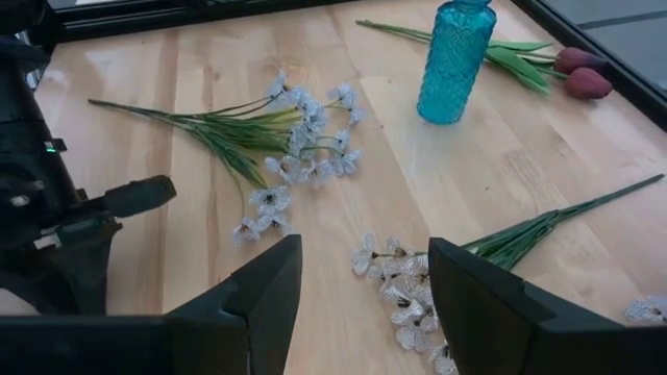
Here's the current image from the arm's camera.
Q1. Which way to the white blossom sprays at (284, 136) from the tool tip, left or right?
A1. left

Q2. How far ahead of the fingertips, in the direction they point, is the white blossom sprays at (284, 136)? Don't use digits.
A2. twenty-six centimetres

